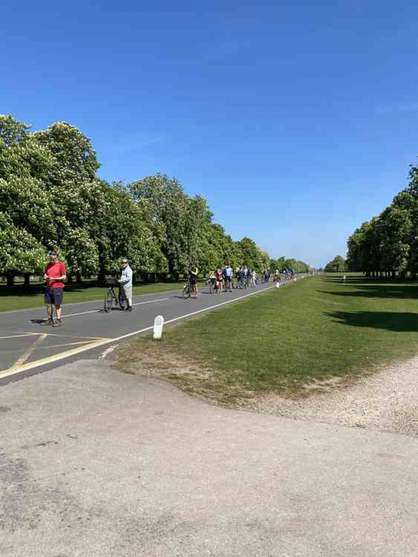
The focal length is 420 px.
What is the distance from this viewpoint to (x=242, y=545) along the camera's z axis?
2674 millimetres

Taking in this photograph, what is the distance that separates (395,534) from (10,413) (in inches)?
156

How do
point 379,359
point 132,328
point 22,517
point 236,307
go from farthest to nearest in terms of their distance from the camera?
point 236,307
point 132,328
point 379,359
point 22,517

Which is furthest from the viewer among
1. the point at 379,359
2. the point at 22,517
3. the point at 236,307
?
the point at 236,307

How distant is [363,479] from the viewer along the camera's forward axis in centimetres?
362

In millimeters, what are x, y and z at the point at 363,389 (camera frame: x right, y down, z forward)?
(2535, 1820, 6969)

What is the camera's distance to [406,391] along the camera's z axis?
681 centimetres

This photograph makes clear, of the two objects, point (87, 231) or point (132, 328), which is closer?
point (132, 328)

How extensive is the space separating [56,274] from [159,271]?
3740 cm

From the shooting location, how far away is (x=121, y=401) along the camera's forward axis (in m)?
5.49

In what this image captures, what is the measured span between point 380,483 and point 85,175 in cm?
3580

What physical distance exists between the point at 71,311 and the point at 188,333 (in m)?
7.17

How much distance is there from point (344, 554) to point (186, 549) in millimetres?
973

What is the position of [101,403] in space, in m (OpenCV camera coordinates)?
(-1.36, 1.58, 5.37)

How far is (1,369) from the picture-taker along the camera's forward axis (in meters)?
6.73

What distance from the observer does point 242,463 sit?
387 cm

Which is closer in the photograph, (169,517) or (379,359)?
(169,517)

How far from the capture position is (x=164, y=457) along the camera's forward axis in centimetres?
388

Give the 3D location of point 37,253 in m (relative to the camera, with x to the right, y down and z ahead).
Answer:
(-10.44, -1.51, 25.77)

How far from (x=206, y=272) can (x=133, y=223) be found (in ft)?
90.8

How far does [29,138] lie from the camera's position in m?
29.3

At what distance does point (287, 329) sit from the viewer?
13.2m

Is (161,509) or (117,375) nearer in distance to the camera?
(161,509)
